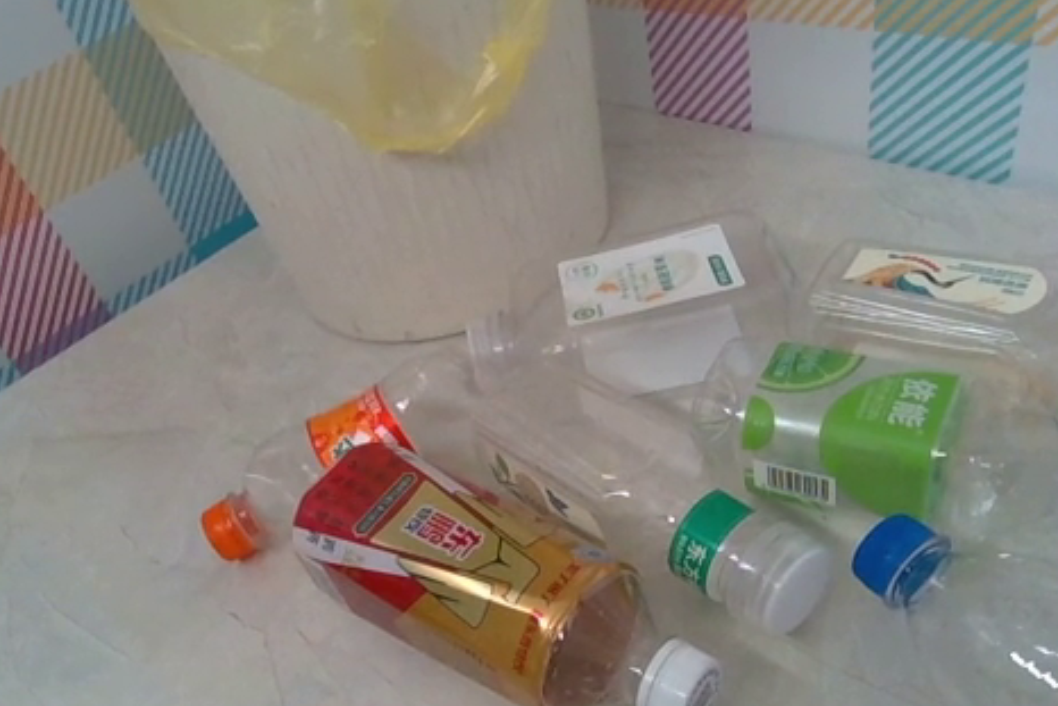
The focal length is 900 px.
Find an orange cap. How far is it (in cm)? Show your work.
Position in the image: (234, 539)
Endpoints: (210, 507), (252, 554)
Span in pixels = sqrt((252 - 210)^2 + (554 - 507)^2) = 63 px
Actual span ≈ 3.1 cm
Distance from the camera = focal length * actual span / span in pixels = 900 * 3.1 / 63 = 44.3 cm
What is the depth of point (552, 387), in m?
0.426
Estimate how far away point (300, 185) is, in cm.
48.8
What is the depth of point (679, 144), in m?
0.640
